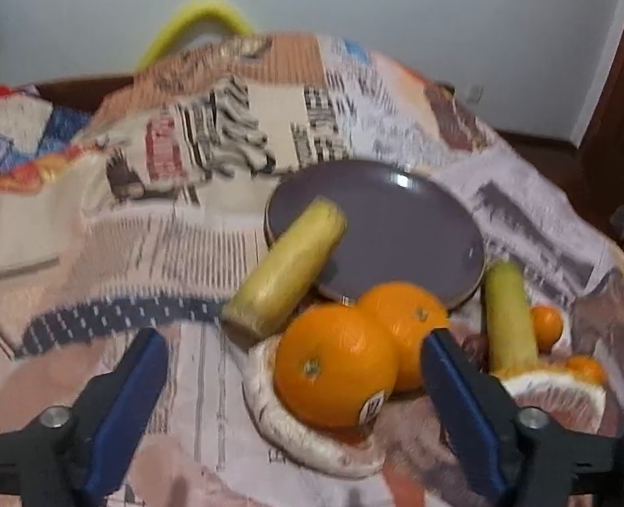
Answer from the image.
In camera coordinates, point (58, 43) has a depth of 1196 mm.
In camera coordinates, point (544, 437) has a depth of 67 mm.
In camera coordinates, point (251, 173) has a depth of 400 mm.
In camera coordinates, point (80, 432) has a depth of 68 mm.
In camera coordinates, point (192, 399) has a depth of 214 mm.
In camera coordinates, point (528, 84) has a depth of 1804 mm.
